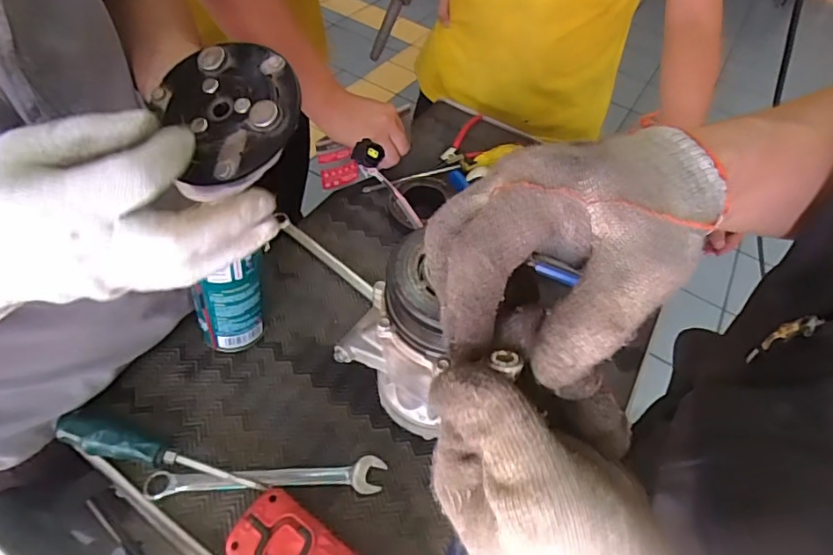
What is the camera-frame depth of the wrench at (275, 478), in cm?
47.7
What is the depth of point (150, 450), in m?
0.449
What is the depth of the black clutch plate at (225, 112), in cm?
33.6
